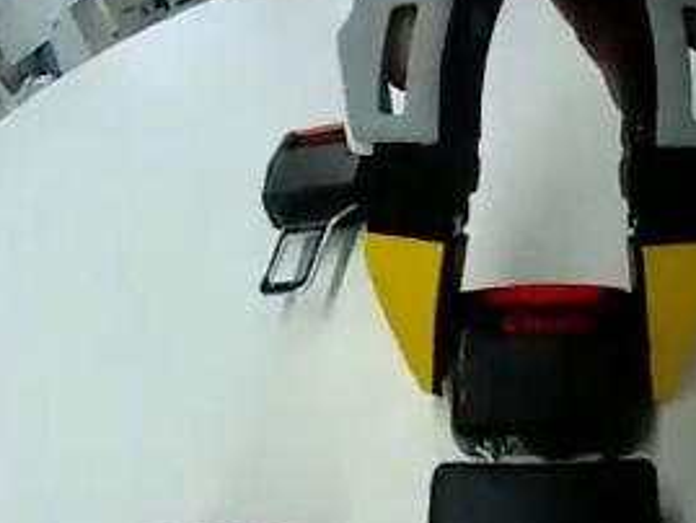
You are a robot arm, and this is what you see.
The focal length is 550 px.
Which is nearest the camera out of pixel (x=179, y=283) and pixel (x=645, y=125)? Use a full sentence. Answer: Looking at pixel (x=179, y=283) and pixel (x=645, y=125), the camera sits closer to pixel (x=645, y=125).
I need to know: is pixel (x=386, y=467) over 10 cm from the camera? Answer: yes
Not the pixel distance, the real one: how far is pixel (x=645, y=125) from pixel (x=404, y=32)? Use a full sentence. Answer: The vector from pixel (x=645, y=125) to pixel (x=404, y=32) has a length of 7 cm.
